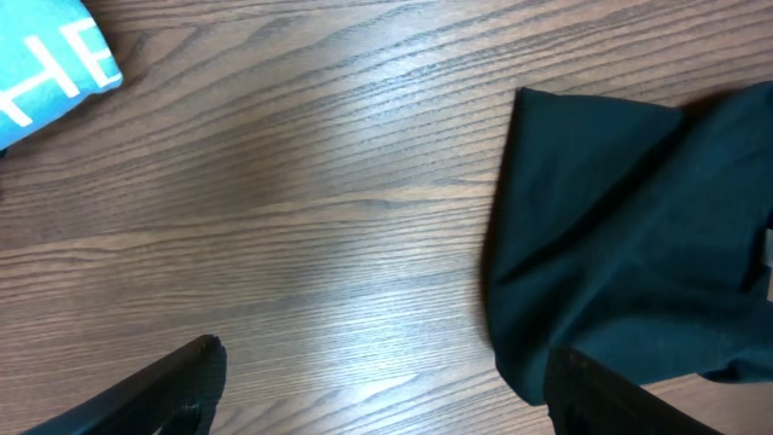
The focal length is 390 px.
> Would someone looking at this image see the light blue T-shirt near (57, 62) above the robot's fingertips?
Yes.
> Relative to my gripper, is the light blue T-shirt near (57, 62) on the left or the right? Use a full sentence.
From the hand's current position, the light blue T-shirt near (57, 62) is to the left.
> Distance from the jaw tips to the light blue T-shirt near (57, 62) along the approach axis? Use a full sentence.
The approach-axis offset between the TCP and the light blue T-shirt near (57, 62) is 125 mm.
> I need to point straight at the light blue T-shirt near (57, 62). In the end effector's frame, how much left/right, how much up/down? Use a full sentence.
Move the gripper 155 mm to the left and 58 mm up.
